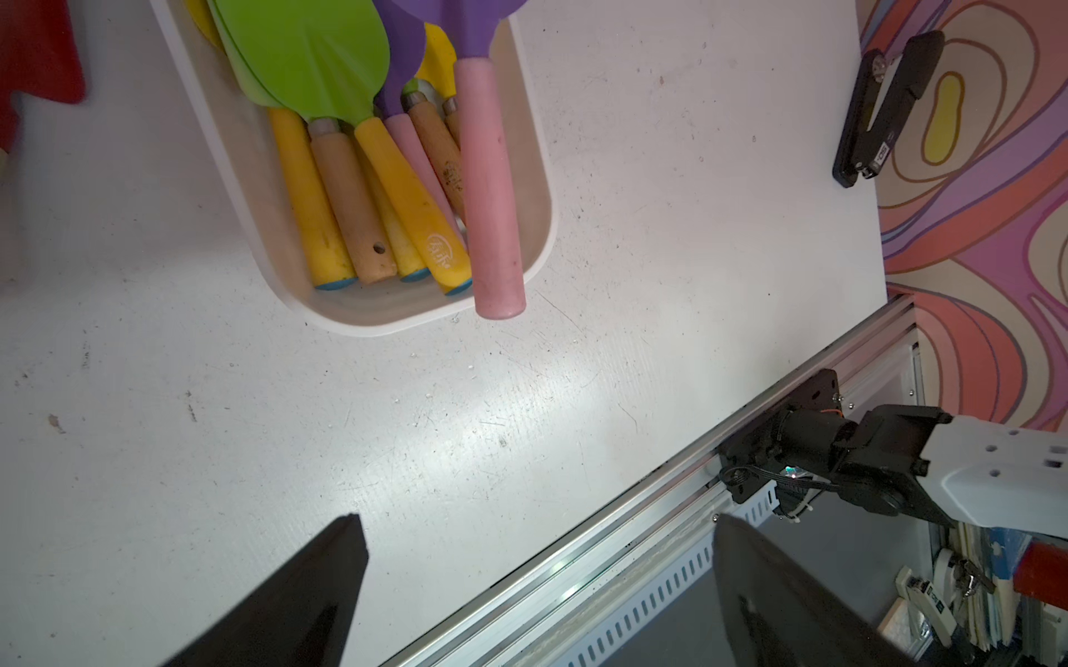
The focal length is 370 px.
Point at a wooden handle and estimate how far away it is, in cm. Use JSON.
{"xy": [331, 147], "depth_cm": 21.1}
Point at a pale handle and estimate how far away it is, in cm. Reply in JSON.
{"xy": [398, 123], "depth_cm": 22.3}
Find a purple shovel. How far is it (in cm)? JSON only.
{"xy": [406, 31], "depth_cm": 21.1}
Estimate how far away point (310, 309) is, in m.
0.18
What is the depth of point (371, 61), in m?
0.21
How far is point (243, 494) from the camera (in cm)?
23.4
